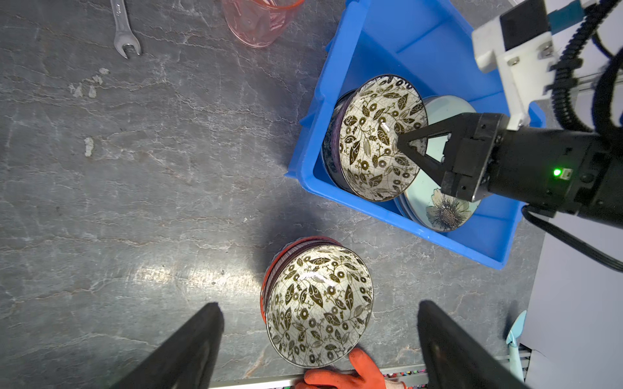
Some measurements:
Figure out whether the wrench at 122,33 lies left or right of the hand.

Going by the photo, left.

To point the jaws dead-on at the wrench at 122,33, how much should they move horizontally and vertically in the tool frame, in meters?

It's 0.181 m left and 0.120 m up.

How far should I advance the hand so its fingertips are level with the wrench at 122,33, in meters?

Approximately 0.191 m.

